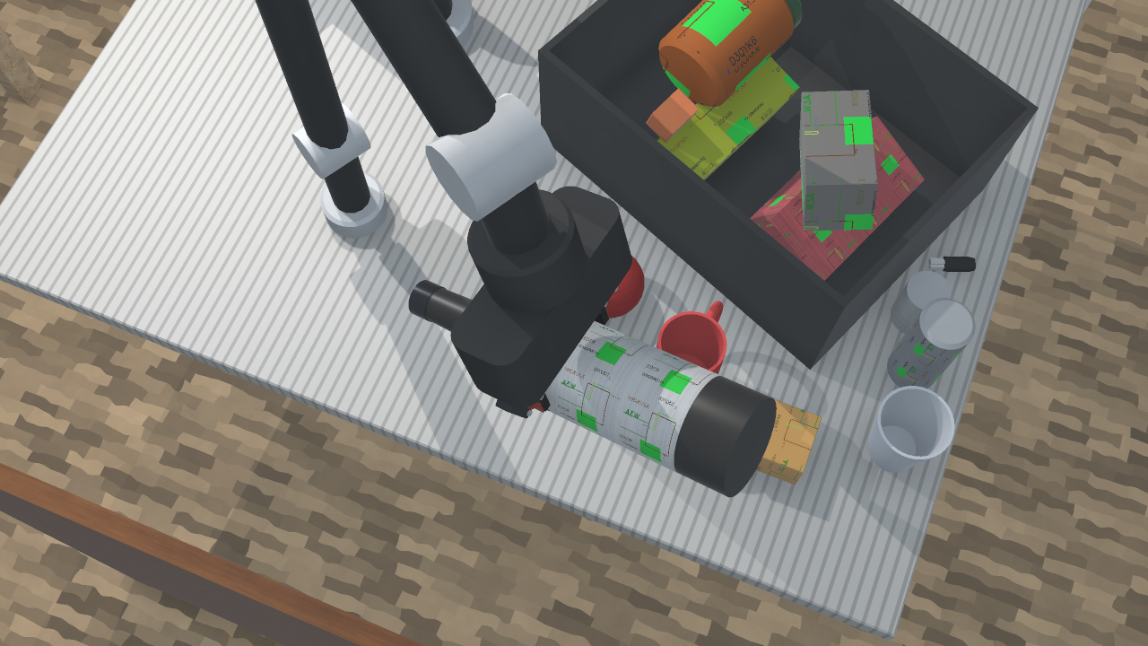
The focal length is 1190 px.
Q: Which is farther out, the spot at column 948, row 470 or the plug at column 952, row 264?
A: the spot at column 948, row 470
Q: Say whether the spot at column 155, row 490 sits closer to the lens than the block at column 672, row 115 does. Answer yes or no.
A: no
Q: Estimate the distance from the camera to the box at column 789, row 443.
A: 118 cm
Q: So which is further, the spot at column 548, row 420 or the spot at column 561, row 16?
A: the spot at column 561, row 16
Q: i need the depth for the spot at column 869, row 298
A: 121 cm
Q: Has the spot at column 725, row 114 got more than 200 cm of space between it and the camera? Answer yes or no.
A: no
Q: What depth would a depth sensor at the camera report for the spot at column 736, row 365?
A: 126 cm
